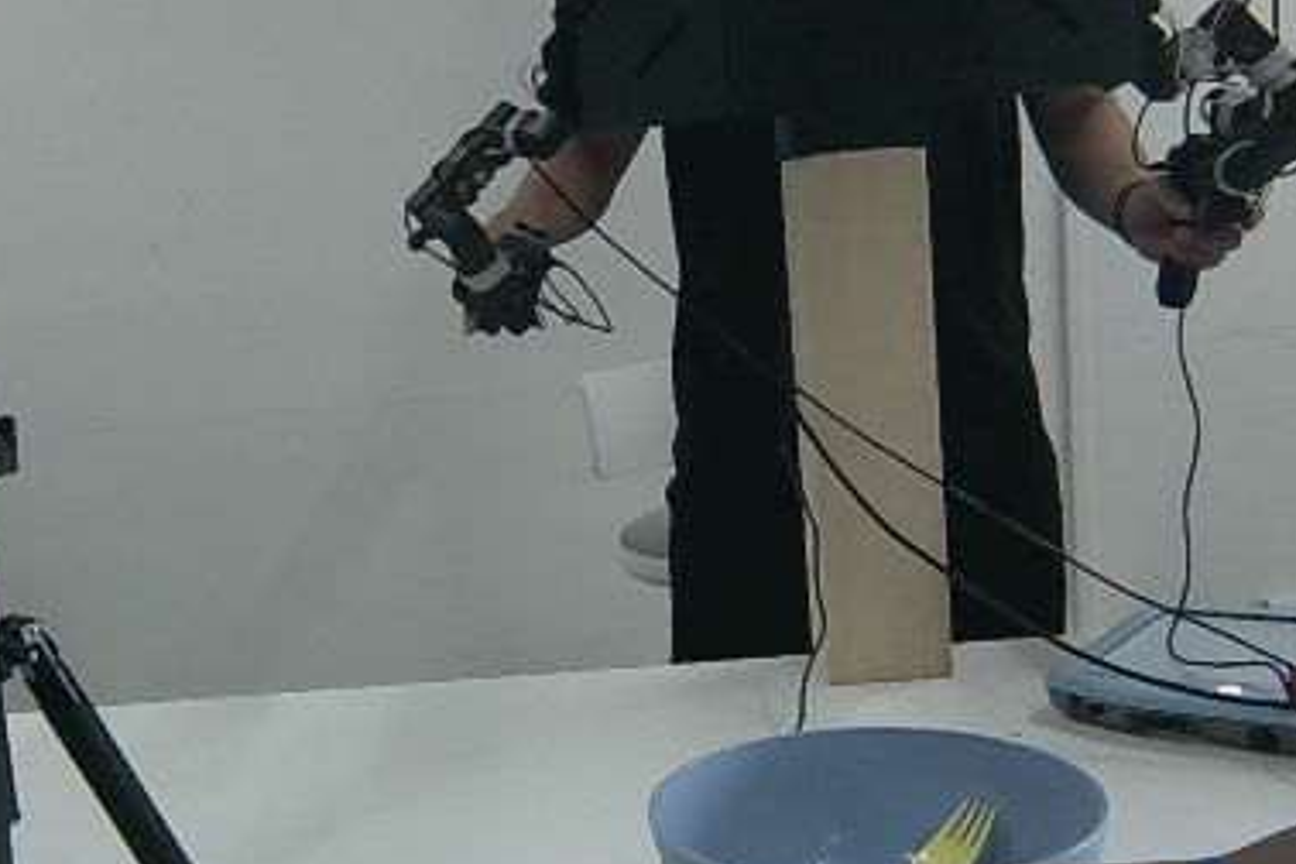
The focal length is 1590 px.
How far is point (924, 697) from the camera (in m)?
1.134
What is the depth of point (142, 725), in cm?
124.6
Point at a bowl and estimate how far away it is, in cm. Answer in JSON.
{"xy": [810, 807], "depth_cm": 77.1}
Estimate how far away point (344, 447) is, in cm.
245.1
